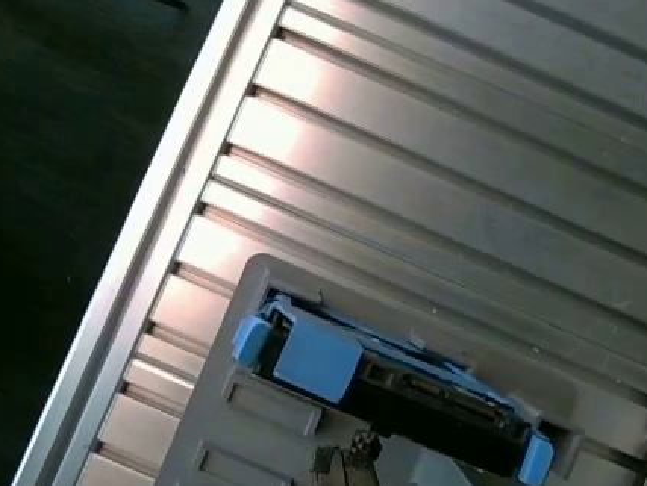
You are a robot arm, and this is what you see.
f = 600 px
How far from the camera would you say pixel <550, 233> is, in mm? 371 mm
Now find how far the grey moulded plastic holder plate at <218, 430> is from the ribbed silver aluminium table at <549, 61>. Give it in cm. 30.0 cm
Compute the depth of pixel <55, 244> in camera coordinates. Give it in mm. 1124 mm
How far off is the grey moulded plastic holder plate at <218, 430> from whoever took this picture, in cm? 35.2 cm
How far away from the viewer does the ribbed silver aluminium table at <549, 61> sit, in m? 0.371 m
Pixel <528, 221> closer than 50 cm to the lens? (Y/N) Y
